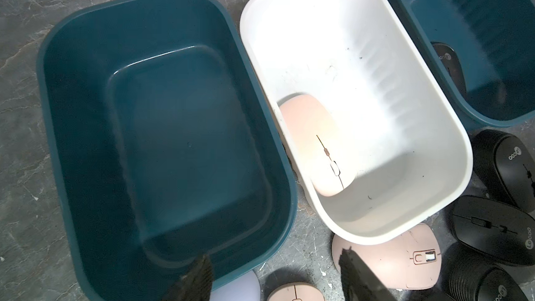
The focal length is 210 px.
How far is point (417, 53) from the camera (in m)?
0.21
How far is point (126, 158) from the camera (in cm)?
21.9
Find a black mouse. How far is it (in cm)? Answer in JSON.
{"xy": [493, 227], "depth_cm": 22.4}
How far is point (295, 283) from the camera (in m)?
0.20
